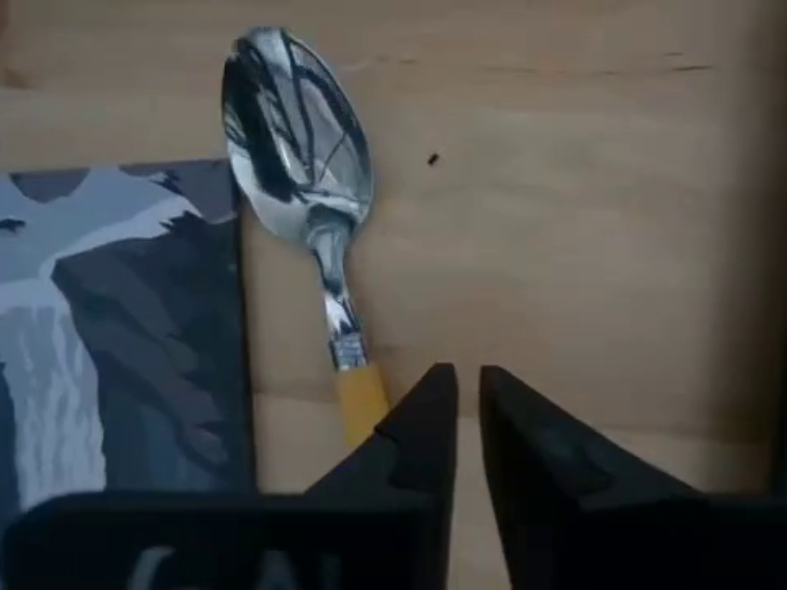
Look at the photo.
Along the line the hand is pointing, how far ahead of the fingertips does the orange handle seen at [363, 400] lie? Use a full sentence.
Answer:
To be level with the orange handle seen at [363, 400], the gripper must still advance 3.8 cm.
If you want to line up with the orange handle seen at [363, 400], is it a left or a right move? Use a full sentence.
Answer:
Relative to the end effector, the orange handle seen at [363, 400] falls on the left.
Left/right offset of the waterfall seen at [61, 328] with respect to the end effector? Use a full sentence.
Answer:
The arm's lateral step to align the jaws with the waterfall seen at [61, 328] is 12.2 cm left.
vertical offset of the orange handle seen at [363, 400] from the tool axis in the gripper's own frame? Use a full sentence.
Answer:
To line the gripper up with the orange handle seen at [363, 400] in its own frame, it must move 2.5 cm down.
Question for the scene: gripper goes 2 cm ahead in its facing direction — is the waterfall seen at [61, 328] still beyond it?
Answer:
yep
